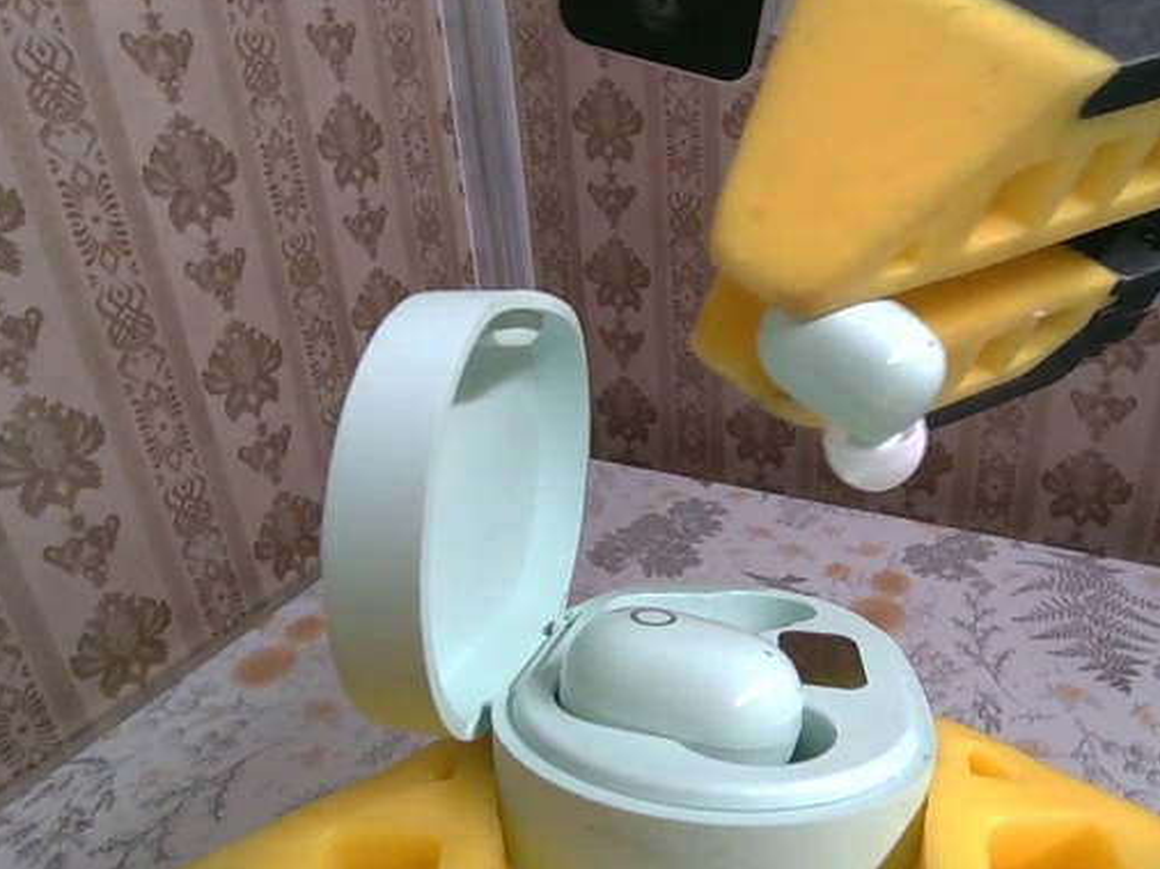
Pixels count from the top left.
[request] From the camera's view, does putting your hand on the left side of the lid and pushing move the lid toward the earbud near x=702, y=684?
[reply] yes
[request] Going straight to the earbud near x=702, y=684 from the lid, does the wrist move toward the image's right or left side?
[reply] right
